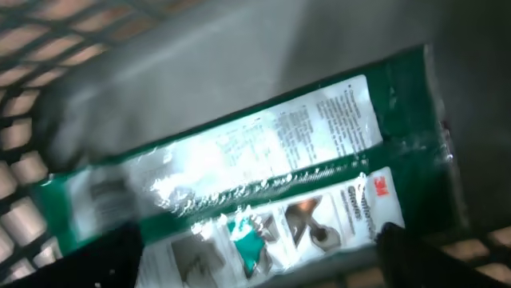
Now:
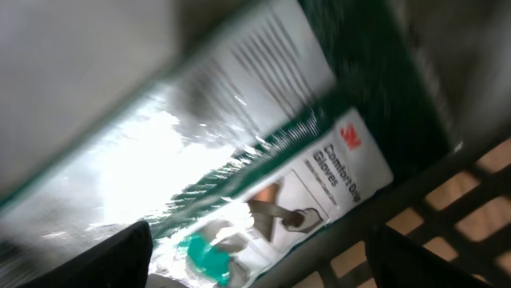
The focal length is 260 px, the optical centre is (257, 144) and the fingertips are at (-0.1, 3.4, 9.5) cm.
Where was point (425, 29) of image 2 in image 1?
[455, 128]
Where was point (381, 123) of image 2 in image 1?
[403, 187]
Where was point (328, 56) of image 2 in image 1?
[380, 124]
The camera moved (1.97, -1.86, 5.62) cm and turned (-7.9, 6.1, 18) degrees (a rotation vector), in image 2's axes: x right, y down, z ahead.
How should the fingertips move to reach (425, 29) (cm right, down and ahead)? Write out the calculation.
Match in image 1: (455, 128)
Lens distortion: small
Corrected for the turn = (455, 128) rotated by (7.9, -6.1, -18) degrees = (401, 40)
Parallax in x = 401 − 425 = -24 px
Pixels from centre = 401 − 257 = 144 px
Depth = (focal length × move right − pixels from centre × move ahead) / parallax = (260 × 1.97 − 144 × 5.62) / (-24) = (512.2 − 809.28) / (-24) = -297.08 / (-24) = 12.4 cm
Right of the camera = (x − centre x) × depth / focal length = (425 − 257) × 12.4 / 260 = 8.0 cm
Down from the camera = (y − centre y) × depth / focal length = (29 − 144) × 12.4 / 260 = -5.5 cm
Offset = (right, down, depth) − fingertips = (8.0, -5.5, 12.4) − (-0.1, 3.4, 9.5) = (8.1, -8.9, 2.9) cm
If I closed now, would that point be between the fingertips? no
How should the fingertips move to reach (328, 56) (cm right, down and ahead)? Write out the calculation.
Match in image 1: (380, 124)
Lens distortion: small
Corrected for the turn = (380, 124) rotated by (7.9, -6.1, -18) degrees = (334, 57)
Parallax in x = 334 − 328 = 6 px, too small to triangulate
Depth by eye ≈ 12.9 cm
Right of the camera = (x − centre x) × depth / focal length = (328 − 257) × 12.9 / 260 = 3.5 cm
Down from the camera = (y − centre y) × depth / focal length = (56 − 144) × 12.9 / 260 = -4.4 cm
Offset = (right, down, depth) − fingertips = (3.5, -4.4, 12.9) − (-0.1, 3.4, 9.5) = (3.6, -7.8, 3.4) cm
If I closed now, would that point be between the fingertips? no
